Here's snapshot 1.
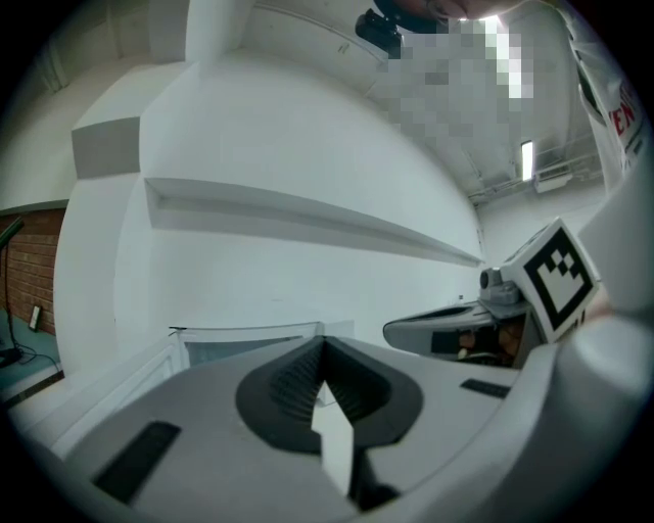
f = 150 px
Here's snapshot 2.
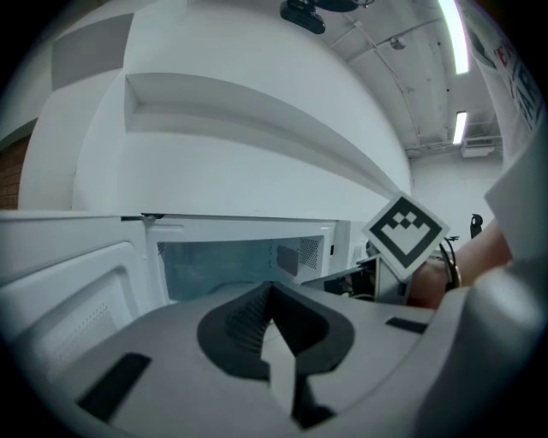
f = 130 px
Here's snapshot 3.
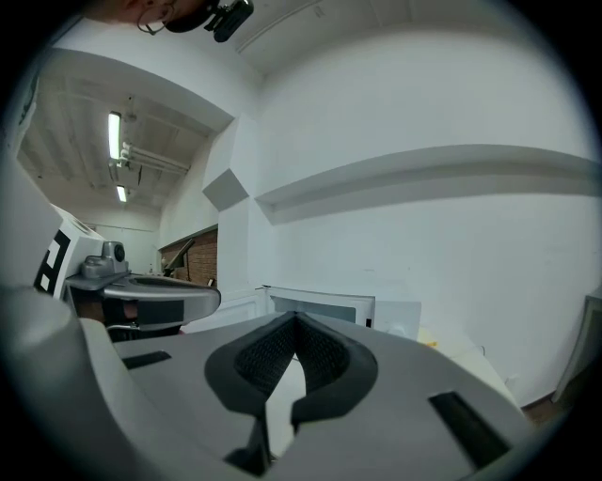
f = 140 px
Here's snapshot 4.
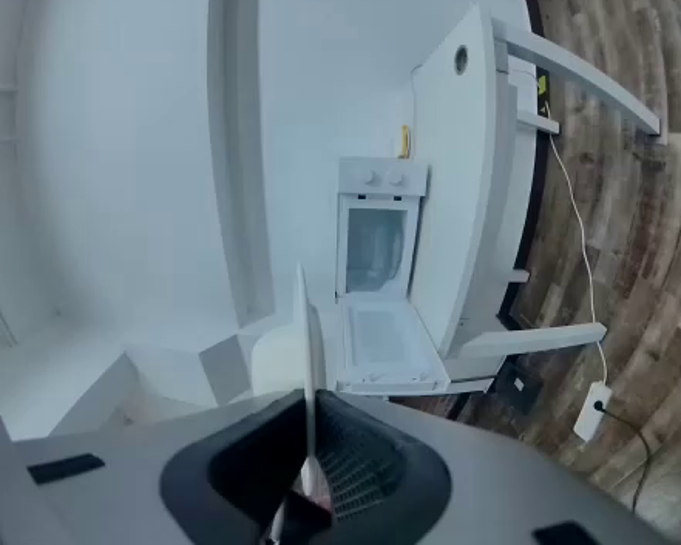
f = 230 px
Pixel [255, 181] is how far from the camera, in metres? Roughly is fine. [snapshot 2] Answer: about 0.54 metres
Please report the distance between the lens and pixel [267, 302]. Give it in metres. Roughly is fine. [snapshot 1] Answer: about 0.65 metres
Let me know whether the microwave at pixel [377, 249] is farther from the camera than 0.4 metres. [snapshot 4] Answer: yes
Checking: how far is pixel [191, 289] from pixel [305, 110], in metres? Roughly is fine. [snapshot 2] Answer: about 0.79 metres
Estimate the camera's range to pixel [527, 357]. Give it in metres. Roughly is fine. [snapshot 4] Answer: about 1.06 metres
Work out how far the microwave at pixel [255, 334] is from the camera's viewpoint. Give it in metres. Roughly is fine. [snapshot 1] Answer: about 0.31 metres
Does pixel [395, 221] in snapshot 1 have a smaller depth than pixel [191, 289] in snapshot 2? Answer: no
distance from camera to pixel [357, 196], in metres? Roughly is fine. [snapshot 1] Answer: about 0.79 metres
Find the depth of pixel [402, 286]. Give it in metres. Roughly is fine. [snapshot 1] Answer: about 1.13 metres
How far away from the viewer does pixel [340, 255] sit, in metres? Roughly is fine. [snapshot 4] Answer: about 0.71 metres
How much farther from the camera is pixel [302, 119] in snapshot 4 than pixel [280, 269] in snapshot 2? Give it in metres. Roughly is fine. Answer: 0.45 metres
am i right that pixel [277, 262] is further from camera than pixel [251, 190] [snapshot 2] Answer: no
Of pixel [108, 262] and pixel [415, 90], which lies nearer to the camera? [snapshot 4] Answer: pixel [415, 90]
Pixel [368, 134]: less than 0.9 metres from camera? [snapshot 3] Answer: yes
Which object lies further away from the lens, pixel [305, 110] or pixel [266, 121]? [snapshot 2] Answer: pixel [266, 121]
